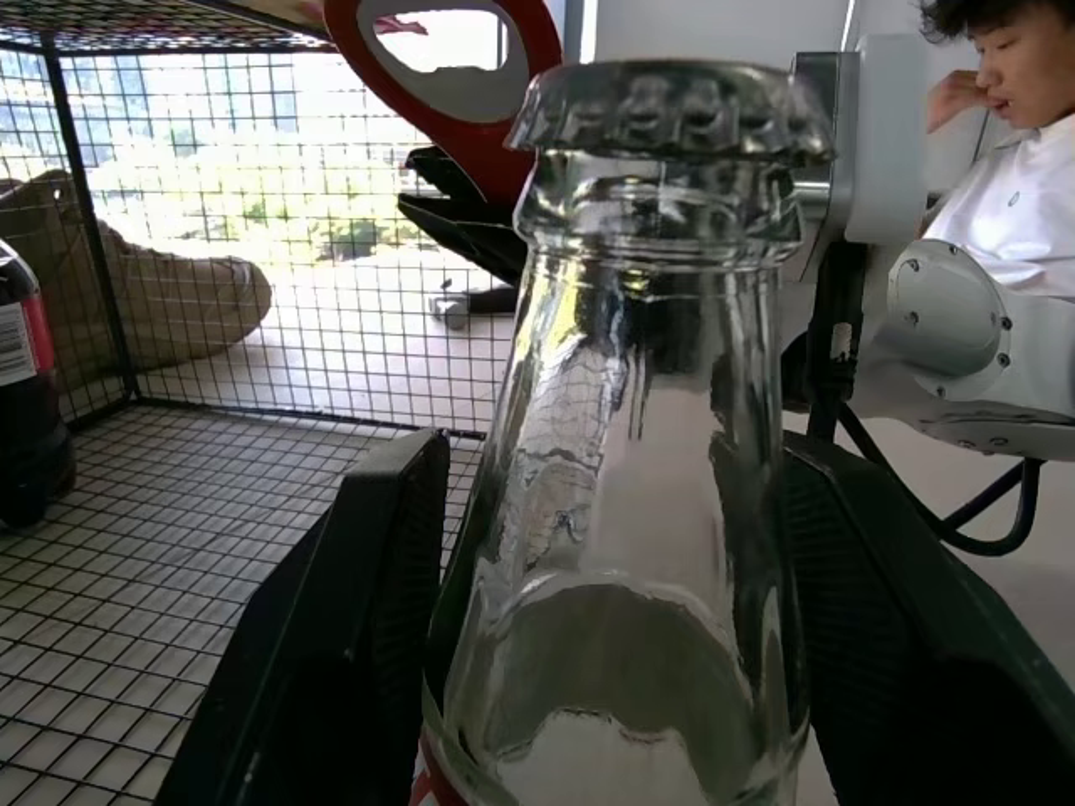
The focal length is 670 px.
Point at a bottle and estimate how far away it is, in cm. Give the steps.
Pixel: (36, 437)
Edges: (37, 282), (37, 519)
Size in the image = 519 - 282 = 237 px
True size ≈ 10.3 cm
Distance = focal length * true size / size in the image = 670 * 10.3 / 237 = 29.1 cm
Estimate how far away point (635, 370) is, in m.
0.07
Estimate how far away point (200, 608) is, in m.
0.24
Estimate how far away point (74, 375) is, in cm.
39.1
